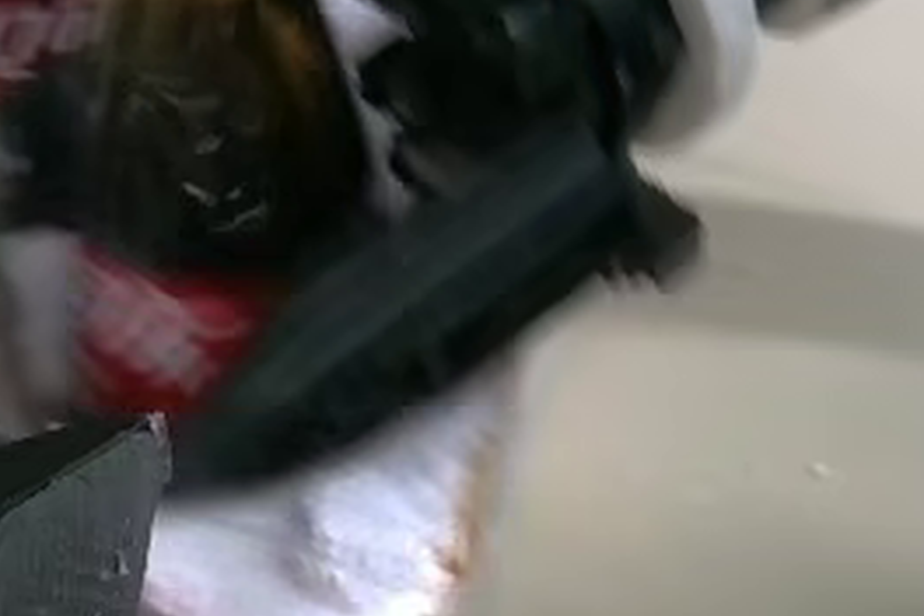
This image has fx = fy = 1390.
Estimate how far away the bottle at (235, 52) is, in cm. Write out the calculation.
Real size: about 3.3 cm
Edges: (88, 56), (333, 50)
Size in the image = sqrt((333 - 88)^2 + (56 - 50)^2) = 245 px
Depth = focal length * real size / size in the image = 1390 * 3.3 / 245 = 18.7 cm
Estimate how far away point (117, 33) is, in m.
0.185
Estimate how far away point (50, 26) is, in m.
0.271
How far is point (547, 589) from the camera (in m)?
0.305
